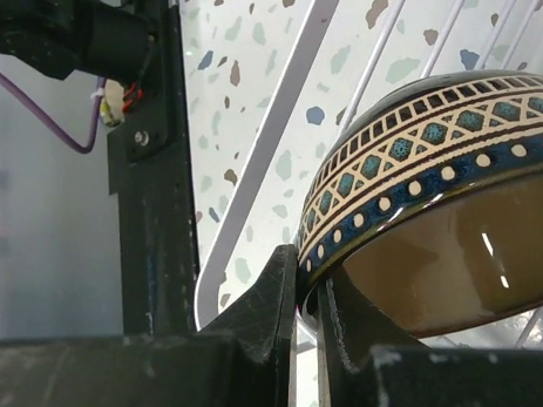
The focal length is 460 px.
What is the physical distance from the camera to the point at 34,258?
607mm

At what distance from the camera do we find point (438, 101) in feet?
0.355

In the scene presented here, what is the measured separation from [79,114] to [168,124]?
0.204 meters

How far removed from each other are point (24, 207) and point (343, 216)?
0.648 meters

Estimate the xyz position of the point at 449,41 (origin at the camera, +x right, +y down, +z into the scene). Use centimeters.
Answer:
(9.3, -8.5, 23.4)

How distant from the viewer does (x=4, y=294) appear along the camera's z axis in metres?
0.672

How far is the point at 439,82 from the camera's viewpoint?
0.117 m

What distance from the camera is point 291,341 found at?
0.079 meters

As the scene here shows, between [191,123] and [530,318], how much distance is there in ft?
0.972

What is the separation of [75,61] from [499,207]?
1.119ft

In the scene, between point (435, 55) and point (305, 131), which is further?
point (305, 131)

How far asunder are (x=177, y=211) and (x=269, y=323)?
1.033 feet

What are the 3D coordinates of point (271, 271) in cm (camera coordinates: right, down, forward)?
(0.0, 1.7, 11.9)

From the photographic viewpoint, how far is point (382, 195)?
10.1 centimetres

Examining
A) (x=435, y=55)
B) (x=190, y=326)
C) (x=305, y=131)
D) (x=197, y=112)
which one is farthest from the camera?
(x=197, y=112)

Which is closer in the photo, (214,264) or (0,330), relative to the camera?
(214,264)

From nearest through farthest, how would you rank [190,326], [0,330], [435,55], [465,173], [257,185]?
1. [465,173]
2. [257,185]
3. [435,55]
4. [190,326]
5. [0,330]

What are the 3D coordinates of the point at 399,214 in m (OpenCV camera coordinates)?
(0.027, 0.002, 0.096)

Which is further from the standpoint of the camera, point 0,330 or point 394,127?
point 0,330

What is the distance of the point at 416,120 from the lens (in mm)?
107

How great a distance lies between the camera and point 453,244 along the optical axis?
0.586 ft

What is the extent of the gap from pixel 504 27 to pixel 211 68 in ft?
0.773

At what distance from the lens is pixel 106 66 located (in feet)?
1.331
